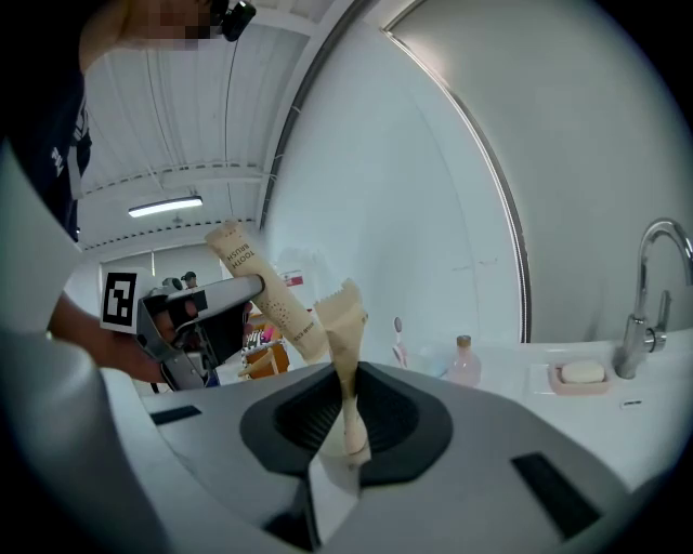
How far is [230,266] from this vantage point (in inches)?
6.75

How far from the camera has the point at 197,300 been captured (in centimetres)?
12.3

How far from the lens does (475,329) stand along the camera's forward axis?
1.133 feet

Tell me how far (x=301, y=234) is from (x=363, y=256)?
2.835 feet

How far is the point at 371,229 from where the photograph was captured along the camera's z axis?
63.3 centimetres

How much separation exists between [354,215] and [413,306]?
0.468 m

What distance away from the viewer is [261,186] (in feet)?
7.283

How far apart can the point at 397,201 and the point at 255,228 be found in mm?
4255

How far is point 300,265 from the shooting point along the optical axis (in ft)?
3.791

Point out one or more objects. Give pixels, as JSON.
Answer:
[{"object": "crumpled beige wrapper", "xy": [348, 356]}]

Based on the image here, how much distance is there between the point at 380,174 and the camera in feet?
1.791

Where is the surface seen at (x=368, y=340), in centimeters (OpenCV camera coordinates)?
(9.5, 29.1, 74.4)

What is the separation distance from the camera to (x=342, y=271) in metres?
0.859

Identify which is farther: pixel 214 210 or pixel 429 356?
pixel 214 210

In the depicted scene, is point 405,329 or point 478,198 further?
point 405,329

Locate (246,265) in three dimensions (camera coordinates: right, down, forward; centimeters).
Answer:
(-12.2, -1.6, 17.7)

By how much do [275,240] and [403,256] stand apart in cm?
245.4

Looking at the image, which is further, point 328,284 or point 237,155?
point 237,155
